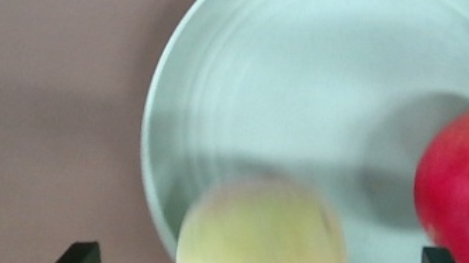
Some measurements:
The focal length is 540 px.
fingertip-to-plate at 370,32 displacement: Right by 4.8 centimetres, up by 6.0 centimetres, forward by 12.9 centimetres
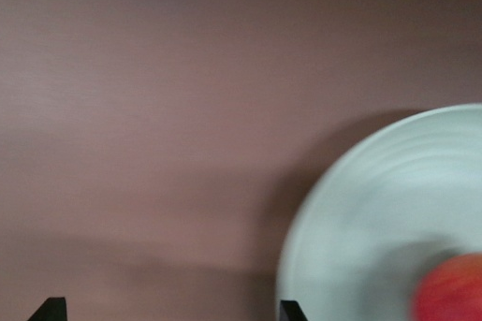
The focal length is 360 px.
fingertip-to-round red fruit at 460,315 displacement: Right by 15.7 centimetres, down by 2.3 centimetres, forward by 3.4 centimetres
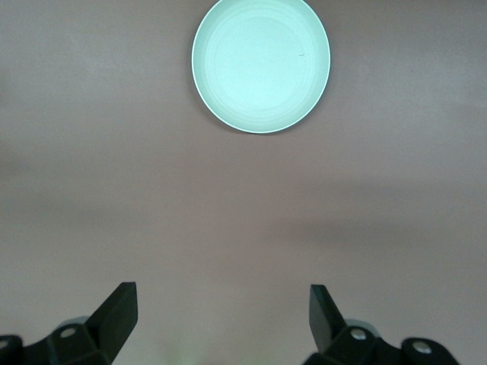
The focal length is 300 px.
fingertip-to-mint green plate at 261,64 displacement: Right by 4.1 centimetres, up by 22.2 centimetres, forward by 36.3 centimetres
